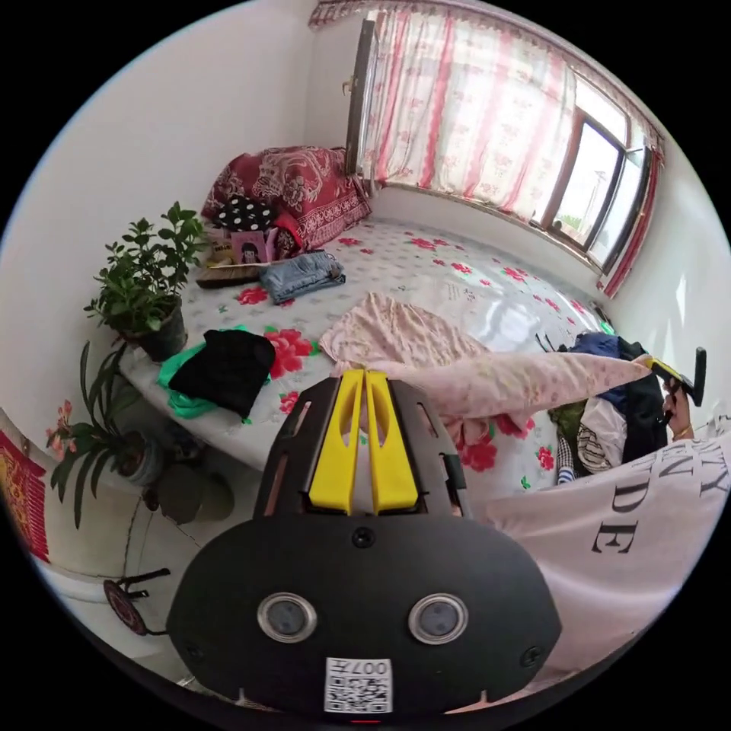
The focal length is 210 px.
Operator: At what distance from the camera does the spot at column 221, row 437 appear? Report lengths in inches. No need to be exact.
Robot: It's about 18 inches away.
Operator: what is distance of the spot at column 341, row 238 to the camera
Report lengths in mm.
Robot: The camera is 1296 millimetres from the spot at column 341, row 238.
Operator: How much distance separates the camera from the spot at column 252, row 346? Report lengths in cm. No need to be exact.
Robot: Around 54 centimetres.
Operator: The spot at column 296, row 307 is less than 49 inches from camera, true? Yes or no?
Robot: yes
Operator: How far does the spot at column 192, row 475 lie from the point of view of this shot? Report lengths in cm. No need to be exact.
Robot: Somewhere near 73 centimetres.
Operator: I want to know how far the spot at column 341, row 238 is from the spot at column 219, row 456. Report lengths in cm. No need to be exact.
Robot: Around 166 centimetres, point to point.
